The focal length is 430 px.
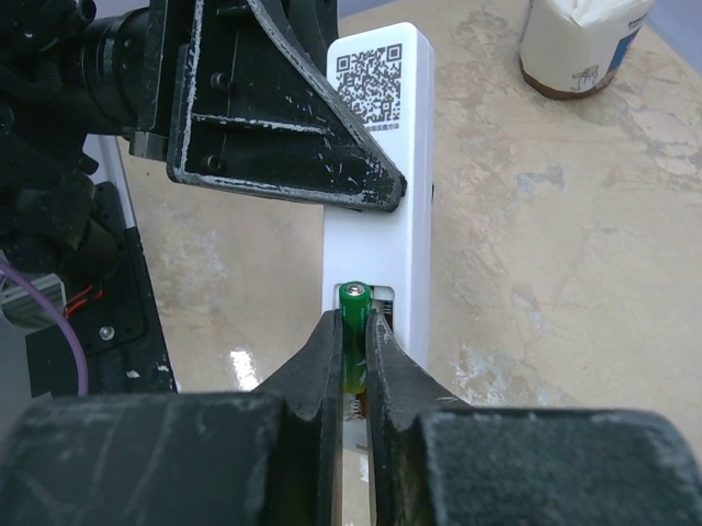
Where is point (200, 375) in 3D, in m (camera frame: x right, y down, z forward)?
(-0.153, 0.101, 0.412)

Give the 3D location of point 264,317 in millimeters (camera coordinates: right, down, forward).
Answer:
(-95, 48, 432)

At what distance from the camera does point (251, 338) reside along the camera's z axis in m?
0.42

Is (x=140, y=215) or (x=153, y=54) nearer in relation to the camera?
(x=153, y=54)

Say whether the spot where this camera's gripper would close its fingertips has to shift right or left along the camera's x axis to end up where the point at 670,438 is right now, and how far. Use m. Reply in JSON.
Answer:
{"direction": "right", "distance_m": 0.025}

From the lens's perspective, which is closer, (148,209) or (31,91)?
(31,91)

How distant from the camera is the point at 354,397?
15.6cm

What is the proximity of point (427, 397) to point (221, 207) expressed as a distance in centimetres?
45.1

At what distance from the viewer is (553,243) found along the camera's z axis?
0.45 meters

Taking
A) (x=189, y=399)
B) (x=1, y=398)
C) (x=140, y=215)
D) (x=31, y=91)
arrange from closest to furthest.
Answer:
(x=189, y=399) → (x=31, y=91) → (x=1, y=398) → (x=140, y=215)

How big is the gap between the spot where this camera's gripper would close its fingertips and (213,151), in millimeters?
83

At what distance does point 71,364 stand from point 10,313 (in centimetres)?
9.6

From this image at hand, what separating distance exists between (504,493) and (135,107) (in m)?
0.21

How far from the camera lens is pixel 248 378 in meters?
0.41

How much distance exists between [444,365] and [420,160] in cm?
29.6

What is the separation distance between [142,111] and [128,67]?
0.04m

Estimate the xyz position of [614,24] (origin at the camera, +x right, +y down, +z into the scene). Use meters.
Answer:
(0.257, -0.247, 0.430)

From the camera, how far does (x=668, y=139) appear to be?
19.54 inches

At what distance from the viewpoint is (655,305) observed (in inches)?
16.49

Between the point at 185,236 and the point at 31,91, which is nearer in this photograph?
the point at 31,91

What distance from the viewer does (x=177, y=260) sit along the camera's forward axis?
462mm

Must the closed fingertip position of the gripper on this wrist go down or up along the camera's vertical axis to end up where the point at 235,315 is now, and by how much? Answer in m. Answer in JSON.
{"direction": "down", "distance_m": 0.028}

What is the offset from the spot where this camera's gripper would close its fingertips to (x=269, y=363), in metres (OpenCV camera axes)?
(-0.085, 0.072, 0.264)

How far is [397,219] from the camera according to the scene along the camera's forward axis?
0.14 meters

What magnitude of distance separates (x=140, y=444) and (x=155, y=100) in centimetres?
15.7

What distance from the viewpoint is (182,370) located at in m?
0.41

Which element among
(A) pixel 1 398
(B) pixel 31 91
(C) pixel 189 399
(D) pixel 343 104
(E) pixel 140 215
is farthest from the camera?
(E) pixel 140 215
